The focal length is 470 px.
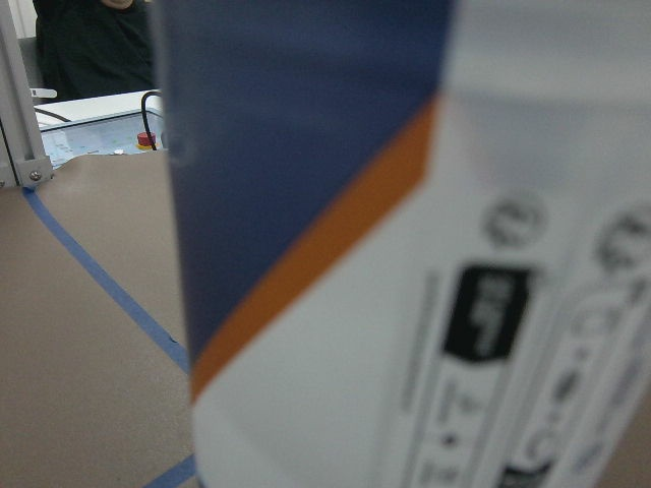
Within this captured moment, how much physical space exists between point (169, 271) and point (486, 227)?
0.31 m

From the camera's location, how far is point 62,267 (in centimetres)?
35.8

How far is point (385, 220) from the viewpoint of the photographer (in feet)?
0.29

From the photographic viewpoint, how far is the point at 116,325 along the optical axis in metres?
0.31

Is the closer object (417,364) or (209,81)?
(417,364)

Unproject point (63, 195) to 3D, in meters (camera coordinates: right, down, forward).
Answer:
(-0.253, -0.049, 0.456)

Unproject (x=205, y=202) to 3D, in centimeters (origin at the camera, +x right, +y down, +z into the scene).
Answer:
(-3.1, -1.1, 12.2)

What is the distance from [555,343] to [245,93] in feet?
0.27

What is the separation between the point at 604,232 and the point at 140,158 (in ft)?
1.77

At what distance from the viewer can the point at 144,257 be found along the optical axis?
1.229 feet

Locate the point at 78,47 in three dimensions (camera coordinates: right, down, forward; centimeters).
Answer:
(-68.5, -55.2, 130.6)

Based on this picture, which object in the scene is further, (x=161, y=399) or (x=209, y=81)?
(x=161, y=399)

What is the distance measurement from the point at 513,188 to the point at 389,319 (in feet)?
0.11

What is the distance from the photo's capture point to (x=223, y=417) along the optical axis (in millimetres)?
126

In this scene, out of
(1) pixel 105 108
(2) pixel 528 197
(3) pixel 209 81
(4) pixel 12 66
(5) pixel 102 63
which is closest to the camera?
(2) pixel 528 197

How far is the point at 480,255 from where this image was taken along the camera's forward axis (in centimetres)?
8.5

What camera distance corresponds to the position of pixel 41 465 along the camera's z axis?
0.22 metres

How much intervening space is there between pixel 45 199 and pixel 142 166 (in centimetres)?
11.3

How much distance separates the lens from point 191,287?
0.14 m

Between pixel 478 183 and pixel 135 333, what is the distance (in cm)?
27.0

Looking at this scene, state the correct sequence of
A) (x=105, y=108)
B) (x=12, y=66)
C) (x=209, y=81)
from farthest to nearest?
(x=105, y=108) → (x=12, y=66) → (x=209, y=81)

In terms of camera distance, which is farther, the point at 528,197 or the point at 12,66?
the point at 12,66

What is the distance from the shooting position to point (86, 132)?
831 mm
